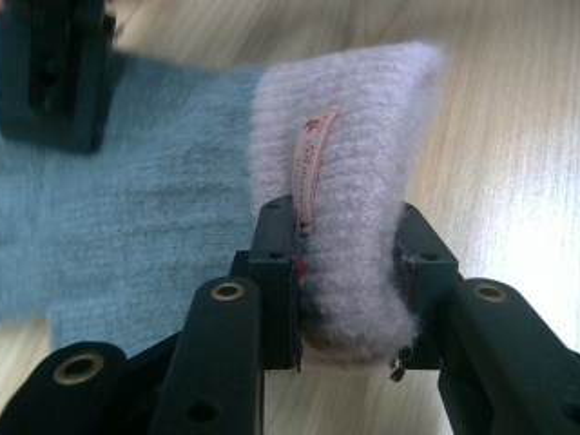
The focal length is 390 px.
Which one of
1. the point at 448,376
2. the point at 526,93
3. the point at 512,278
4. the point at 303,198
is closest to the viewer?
the point at 448,376

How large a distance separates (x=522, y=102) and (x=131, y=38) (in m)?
0.182

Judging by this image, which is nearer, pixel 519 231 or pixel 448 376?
pixel 448 376

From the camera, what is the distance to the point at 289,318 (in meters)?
0.075

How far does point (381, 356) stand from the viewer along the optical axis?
0.266 ft

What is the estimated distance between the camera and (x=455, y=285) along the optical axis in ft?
0.245

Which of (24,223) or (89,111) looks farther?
(24,223)

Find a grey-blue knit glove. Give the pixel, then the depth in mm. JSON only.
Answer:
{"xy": [140, 182], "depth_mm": 131}

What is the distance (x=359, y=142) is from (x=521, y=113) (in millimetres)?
85

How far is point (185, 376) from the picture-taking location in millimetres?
53

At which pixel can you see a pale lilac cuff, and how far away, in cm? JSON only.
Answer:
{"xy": [350, 154], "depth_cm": 9.4}

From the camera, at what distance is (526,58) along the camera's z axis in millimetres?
151

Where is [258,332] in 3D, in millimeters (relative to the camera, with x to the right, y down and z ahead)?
(-5, 18, 61)

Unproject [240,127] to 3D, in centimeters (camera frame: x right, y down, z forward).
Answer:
(-1.7, -3.0, 13.3)

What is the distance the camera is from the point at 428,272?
7.4 cm

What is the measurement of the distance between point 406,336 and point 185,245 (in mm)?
70

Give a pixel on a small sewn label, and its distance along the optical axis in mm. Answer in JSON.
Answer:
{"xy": [314, 154], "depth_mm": 99}

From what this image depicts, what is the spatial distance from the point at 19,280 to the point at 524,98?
185 millimetres

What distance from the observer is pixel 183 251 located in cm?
11.8

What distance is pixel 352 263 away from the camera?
84 mm
